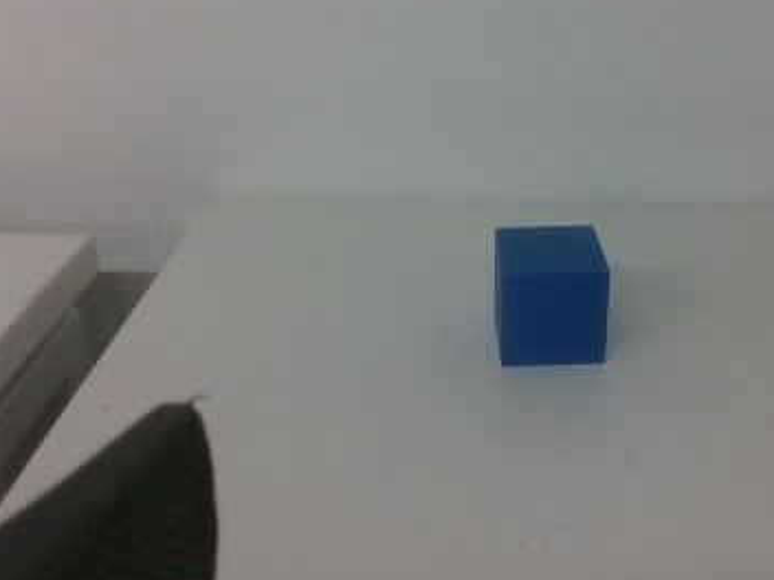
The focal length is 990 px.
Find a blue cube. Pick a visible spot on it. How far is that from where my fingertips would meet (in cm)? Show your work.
Where the fingertips would meet: pixel (516, 470), depth ≈ 11.9 cm
Blue cube: pixel (550, 258), depth ≈ 45.4 cm
Ahead = object depth - fingertip depth = 45.4 - 11.9 = 33.5 cm
Right of the fingertips ≈ 2.7 cm
Down from the fingertips ≈ -1.0 cm
Total distance = √(ahead² + right² + down²) = √(33.5² + 2.7² + (-1.0)²) = 33.6 cm
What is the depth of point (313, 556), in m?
0.362
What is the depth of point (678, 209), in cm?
62.2
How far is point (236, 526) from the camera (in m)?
0.376
